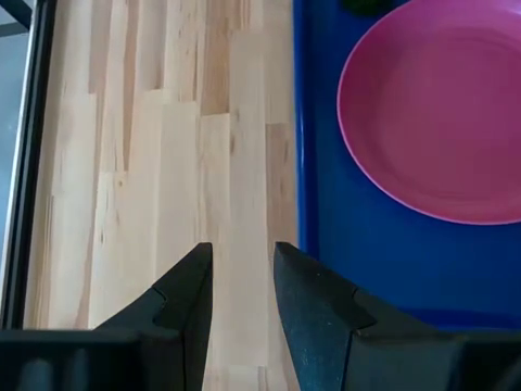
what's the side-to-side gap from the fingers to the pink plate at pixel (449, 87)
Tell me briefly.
Should be 250 mm to the right.
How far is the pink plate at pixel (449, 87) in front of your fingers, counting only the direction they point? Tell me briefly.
Approx. 312 mm.
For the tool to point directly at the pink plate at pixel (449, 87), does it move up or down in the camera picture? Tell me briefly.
Up, in the image.
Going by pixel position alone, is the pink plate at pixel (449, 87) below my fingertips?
No.
